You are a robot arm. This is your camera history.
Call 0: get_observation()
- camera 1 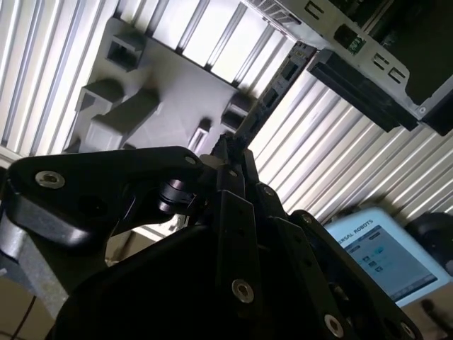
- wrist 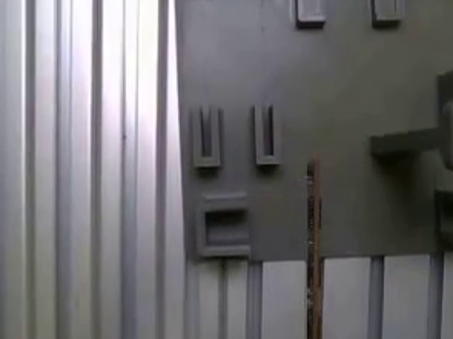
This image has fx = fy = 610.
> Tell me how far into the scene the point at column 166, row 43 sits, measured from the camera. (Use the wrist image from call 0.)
approximately 0.377m
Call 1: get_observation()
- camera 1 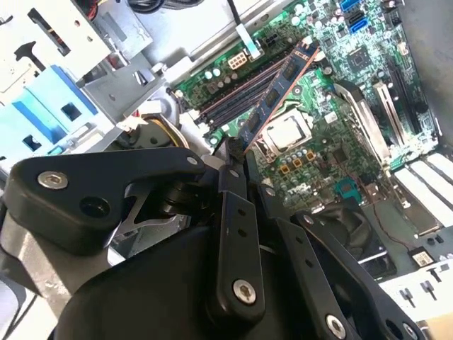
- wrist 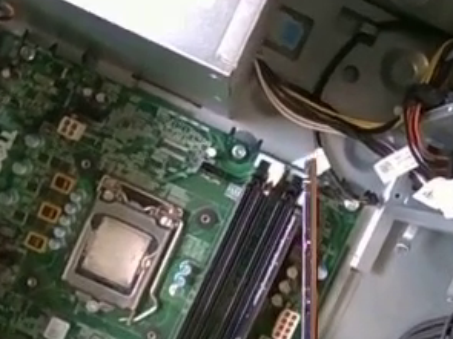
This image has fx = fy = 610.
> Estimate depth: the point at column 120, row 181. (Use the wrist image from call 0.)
approximately 0.377m
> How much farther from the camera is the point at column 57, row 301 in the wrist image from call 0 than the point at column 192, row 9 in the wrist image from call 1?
0.165m
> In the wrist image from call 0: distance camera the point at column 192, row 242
approximately 0.376m
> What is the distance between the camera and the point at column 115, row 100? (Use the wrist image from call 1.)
approximately 0.355m
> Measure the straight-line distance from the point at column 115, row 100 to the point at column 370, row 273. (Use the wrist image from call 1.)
approximately 0.185m
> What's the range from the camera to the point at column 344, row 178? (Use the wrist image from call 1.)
approximately 0.363m
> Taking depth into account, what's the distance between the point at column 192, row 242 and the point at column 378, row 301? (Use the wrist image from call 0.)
approximately 0.125m
